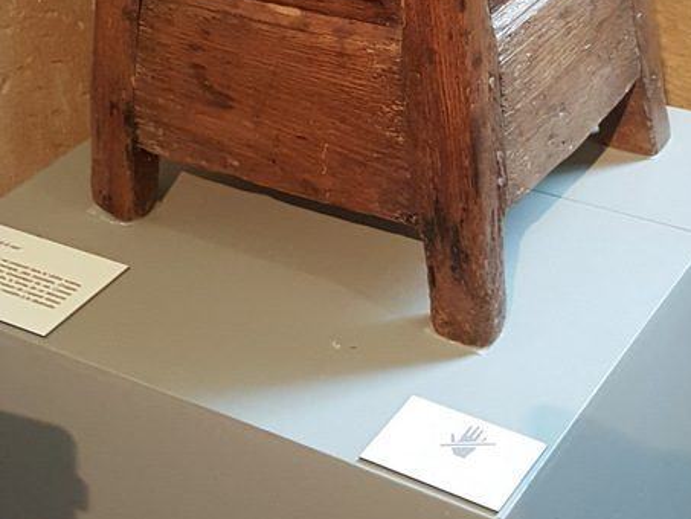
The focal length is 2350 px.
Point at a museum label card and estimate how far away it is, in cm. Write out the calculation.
Position in the image: (453, 452)
Edges: (374, 437), (530, 469)
Size in the image = √((530 - 374)² + (469 - 437)²) = 159 px
Physical size ≈ 11.5 cm
Depth = focal length × physical size / size in the image = 2350 × 11.5 / 159 = 170.0 cm
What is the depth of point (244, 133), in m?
1.89
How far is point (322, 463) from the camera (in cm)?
171.0
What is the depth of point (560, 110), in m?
1.87
